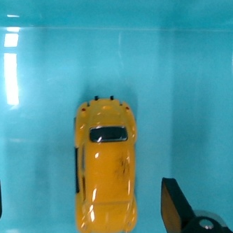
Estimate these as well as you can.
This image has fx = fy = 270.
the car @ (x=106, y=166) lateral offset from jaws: 15 mm right
